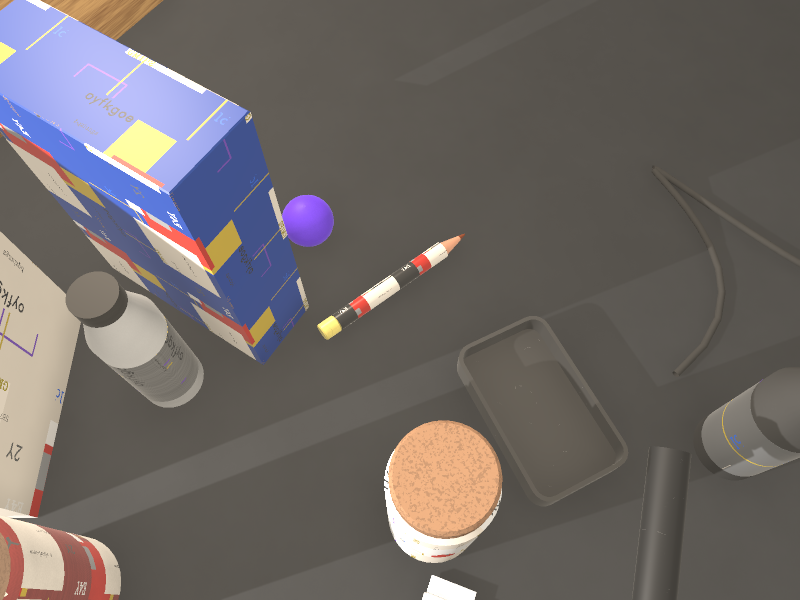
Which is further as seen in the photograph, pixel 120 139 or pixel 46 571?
pixel 46 571

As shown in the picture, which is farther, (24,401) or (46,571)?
(24,401)

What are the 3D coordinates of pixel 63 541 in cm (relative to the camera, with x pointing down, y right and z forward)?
(14.0, -19.5, 37.4)

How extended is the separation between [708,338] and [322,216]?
31.9cm

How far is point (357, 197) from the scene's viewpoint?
1.869ft

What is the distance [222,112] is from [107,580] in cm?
30.1

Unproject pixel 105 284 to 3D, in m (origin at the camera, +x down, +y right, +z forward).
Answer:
(-0.009, -0.169, 0.369)

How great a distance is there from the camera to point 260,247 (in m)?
0.399

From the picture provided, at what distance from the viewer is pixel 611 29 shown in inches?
26.01

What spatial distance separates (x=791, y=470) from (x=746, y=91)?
36.6 cm

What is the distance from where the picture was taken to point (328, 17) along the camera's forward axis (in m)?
0.669

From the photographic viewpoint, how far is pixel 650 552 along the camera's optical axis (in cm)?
33.5

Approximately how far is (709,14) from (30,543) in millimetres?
746

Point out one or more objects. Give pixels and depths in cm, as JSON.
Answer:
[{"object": "marker", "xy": [386, 288], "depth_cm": 51.4}, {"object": "jar", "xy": [441, 490], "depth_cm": 31.6}]

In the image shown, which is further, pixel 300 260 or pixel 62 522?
pixel 300 260

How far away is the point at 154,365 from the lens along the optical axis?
0.419 meters

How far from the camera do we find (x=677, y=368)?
49.4 centimetres

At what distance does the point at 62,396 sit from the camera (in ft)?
1.595
